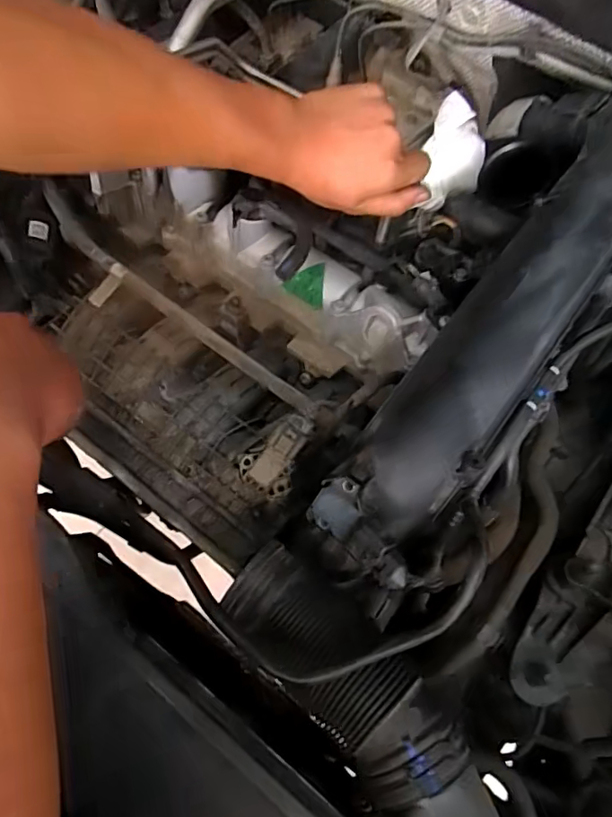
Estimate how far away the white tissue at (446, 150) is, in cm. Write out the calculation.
Edges: (452, 91), (440, 207)
Physical size ≈ 11.4 cm
Apparent size = sqrt((452 - 440)^2 + (207 - 91)^2) = 117 px
Focal length ≈ 530 px
Depth = focal length * physical size / apparent size = 530 * 11.4 / 117 = 51.6 cm
